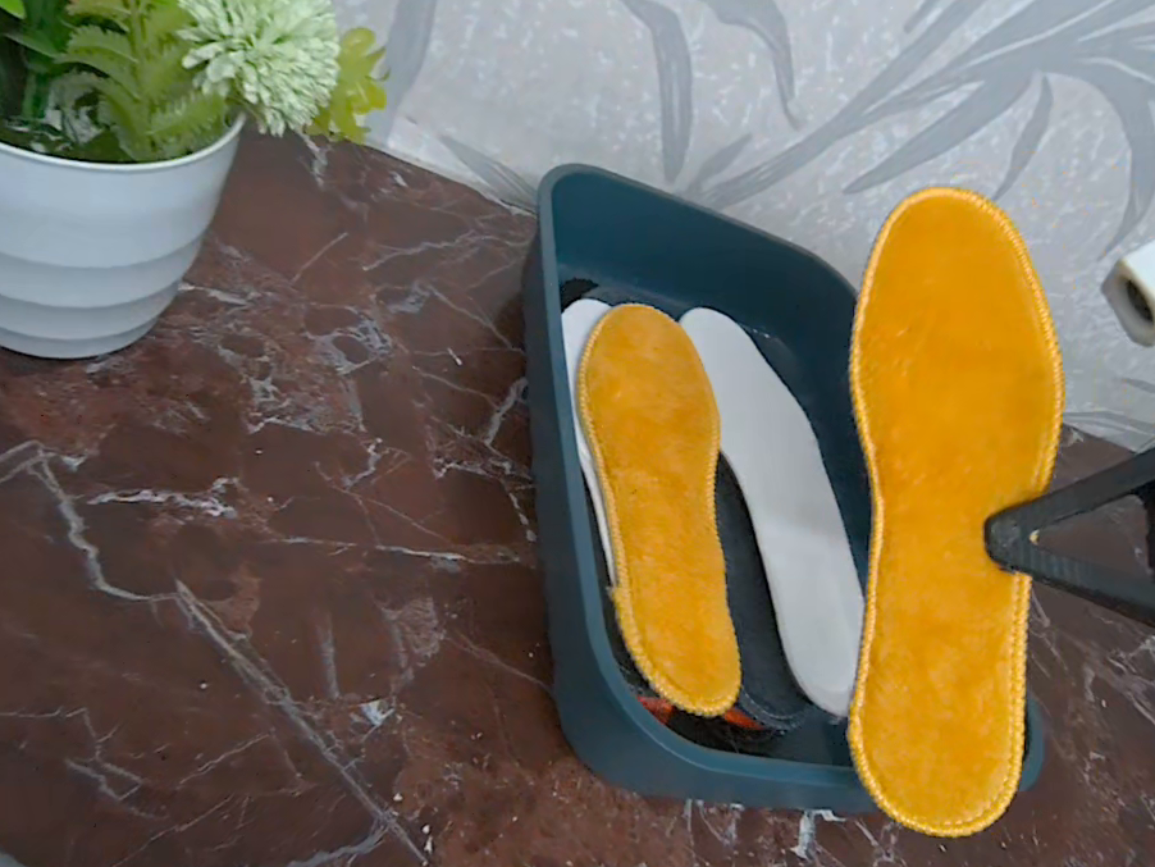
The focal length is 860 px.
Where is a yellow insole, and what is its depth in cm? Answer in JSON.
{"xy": [953, 311], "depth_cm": 34.8}
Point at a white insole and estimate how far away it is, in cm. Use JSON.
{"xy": [765, 429], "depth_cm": 48.7}
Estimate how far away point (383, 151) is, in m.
0.599
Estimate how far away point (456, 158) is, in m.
0.608
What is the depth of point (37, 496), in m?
0.333
